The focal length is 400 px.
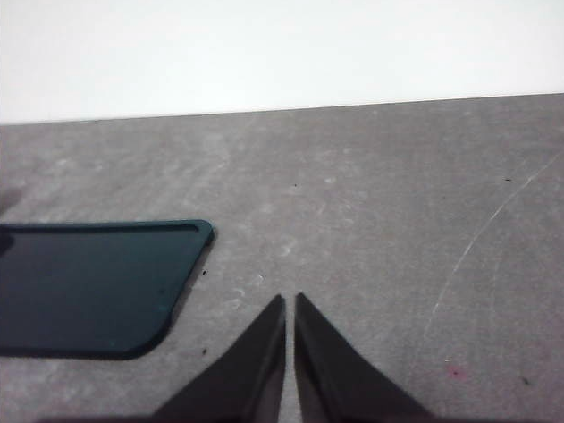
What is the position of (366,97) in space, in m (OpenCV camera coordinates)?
(0.143, -0.191, 0.677)

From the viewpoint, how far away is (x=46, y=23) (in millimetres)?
705

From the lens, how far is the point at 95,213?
1.513 ft

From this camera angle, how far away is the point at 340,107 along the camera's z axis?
68.6cm

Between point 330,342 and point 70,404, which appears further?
point 70,404

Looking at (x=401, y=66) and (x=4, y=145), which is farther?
(x=4, y=145)

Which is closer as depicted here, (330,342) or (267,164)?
(330,342)

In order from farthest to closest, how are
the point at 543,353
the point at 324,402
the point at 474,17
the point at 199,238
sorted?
the point at 474,17 → the point at 199,238 → the point at 543,353 → the point at 324,402

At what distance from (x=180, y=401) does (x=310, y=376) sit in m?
0.03

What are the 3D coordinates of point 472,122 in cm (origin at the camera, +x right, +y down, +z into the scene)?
(26.5, -12.3, 56.0)

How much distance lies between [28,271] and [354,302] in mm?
298

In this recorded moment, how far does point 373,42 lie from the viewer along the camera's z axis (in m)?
0.63

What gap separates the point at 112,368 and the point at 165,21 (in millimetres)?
582

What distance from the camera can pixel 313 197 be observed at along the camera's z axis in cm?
43.6

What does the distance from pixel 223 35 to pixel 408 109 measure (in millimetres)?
324

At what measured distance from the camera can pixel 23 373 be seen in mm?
275

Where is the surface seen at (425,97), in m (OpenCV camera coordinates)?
(0.235, -0.188, 0.660)

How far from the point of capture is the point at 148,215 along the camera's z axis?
1.446 ft

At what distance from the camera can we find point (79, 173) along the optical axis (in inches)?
22.37

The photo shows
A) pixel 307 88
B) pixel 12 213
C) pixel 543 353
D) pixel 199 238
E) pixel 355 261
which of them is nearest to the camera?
pixel 543 353

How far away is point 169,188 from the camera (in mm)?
495

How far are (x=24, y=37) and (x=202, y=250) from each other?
628 millimetres

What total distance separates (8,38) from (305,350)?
879 millimetres
